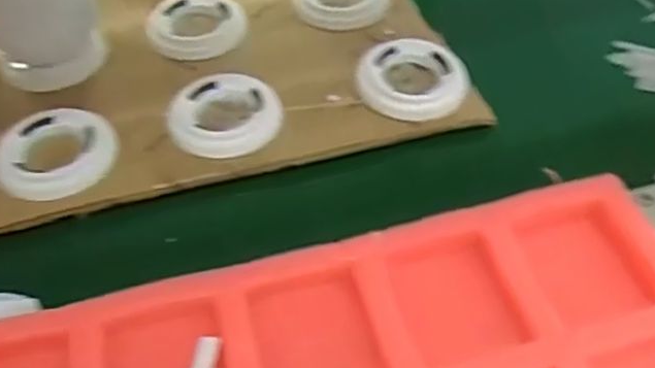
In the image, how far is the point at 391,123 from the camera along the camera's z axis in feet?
1.464

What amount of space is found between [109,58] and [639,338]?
1.247ft

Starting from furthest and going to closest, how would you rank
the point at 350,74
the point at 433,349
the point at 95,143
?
the point at 350,74 → the point at 95,143 → the point at 433,349

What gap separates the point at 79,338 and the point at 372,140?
21.1 cm

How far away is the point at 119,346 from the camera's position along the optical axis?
1.075 ft

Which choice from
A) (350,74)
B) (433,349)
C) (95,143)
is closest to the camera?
(433,349)

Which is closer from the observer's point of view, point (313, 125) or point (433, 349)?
point (433, 349)

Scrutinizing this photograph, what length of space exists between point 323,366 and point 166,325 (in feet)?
0.256

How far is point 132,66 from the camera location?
489mm

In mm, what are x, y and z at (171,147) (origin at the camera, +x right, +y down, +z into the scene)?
(-96, -22, 429)

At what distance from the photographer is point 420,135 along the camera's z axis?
0.446m

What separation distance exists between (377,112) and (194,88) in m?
0.122

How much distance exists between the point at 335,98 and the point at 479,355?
0.683 feet

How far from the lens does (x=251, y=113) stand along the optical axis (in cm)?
44.4

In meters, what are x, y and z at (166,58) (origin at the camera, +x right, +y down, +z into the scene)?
(-0.114, -0.089, 0.492)

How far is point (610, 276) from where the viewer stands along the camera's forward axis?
33.9 cm

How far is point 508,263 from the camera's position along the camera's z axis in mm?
346

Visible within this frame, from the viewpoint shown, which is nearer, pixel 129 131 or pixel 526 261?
pixel 526 261

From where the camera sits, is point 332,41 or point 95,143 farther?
point 332,41

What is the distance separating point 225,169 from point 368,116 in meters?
0.099

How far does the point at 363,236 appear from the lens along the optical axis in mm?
356

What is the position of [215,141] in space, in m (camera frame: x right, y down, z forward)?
(-0.069, -0.026, 0.430)

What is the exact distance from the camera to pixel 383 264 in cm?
34.5
